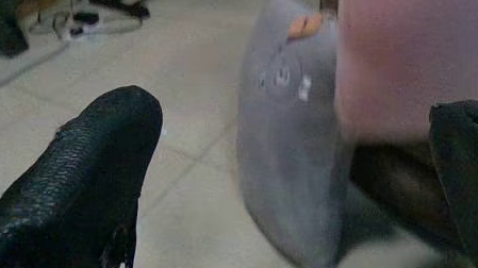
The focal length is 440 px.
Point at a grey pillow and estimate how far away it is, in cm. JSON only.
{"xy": [293, 156], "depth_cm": 59.2}
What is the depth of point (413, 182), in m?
0.64
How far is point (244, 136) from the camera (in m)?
0.67
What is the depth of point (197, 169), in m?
0.91
